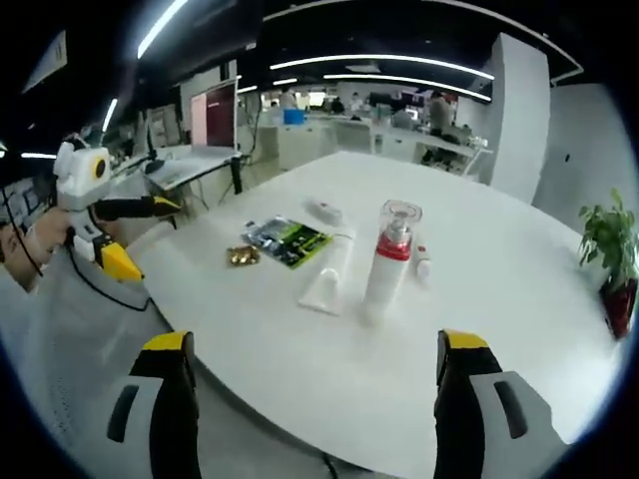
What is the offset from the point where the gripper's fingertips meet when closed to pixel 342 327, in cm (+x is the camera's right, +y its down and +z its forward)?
(2.6, 6.2, 14.2)

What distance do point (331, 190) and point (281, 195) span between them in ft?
0.530

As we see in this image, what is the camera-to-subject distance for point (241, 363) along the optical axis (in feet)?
0.731

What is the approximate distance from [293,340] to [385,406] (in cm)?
14.6

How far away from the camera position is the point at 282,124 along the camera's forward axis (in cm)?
280.8

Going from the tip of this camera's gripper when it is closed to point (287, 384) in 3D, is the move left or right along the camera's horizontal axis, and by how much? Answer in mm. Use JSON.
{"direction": "left", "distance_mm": 44}

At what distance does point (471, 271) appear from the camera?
1.115 feet

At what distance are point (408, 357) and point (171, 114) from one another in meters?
5.560

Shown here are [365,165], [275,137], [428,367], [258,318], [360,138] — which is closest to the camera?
[428,367]

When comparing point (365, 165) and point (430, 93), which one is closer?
point (365, 165)

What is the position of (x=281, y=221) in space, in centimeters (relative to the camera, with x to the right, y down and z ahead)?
(-8.1, -4.8, 49.4)

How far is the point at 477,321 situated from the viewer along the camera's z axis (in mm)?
247

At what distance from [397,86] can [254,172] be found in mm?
4042

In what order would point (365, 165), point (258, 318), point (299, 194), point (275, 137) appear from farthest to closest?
1. point (275, 137)
2. point (365, 165)
3. point (299, 194)
4. point (258, 318)

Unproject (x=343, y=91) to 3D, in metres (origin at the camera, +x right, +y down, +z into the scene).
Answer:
(0.730, -3.870, 4.438)

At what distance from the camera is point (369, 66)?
3842 millimetres

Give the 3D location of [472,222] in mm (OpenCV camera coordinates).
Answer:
(465, -57, 501)

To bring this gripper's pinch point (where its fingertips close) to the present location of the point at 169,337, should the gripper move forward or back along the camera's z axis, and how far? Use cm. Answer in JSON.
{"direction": "back", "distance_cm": 4.6}

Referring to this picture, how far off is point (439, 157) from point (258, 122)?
3.002 meters

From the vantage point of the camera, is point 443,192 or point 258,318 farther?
point 443,192

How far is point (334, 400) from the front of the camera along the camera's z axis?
18.6 cm

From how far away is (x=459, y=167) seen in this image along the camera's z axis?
8.448 ft

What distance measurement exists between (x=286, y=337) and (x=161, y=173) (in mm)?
639

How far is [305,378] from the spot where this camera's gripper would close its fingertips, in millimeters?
136

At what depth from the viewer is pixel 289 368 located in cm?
22.1

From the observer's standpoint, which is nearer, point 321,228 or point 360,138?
point 321,228

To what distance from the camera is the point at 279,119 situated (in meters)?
2.887
